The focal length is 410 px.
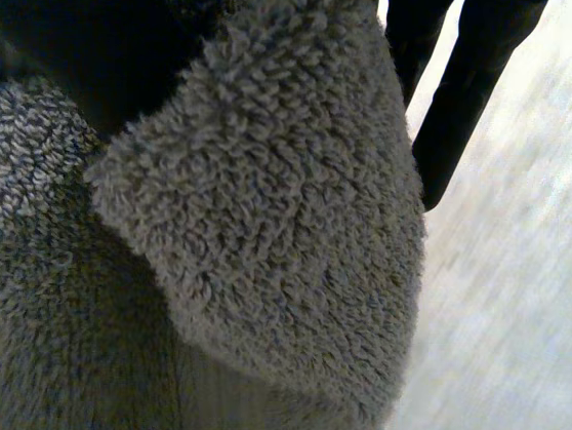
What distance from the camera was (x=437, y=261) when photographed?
1.599ft

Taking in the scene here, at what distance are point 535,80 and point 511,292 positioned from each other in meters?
0.29

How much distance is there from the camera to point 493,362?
1.521 ft

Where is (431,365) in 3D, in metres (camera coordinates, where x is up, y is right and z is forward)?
(-0.173, 0.167, 0.466)

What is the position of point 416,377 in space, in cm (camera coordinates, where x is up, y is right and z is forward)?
(-18.6, 15.0, 46.4)

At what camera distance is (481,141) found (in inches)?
20.22

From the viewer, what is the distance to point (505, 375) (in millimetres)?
461

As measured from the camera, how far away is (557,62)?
530 millimetres

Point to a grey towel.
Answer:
(268, 216)

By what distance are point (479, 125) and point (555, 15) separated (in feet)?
0.67

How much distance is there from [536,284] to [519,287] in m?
0.02

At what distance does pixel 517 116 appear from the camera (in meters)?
0.52

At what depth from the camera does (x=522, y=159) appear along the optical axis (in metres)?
0.51

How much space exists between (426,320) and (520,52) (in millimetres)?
383

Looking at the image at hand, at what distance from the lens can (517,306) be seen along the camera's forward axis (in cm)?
47.4
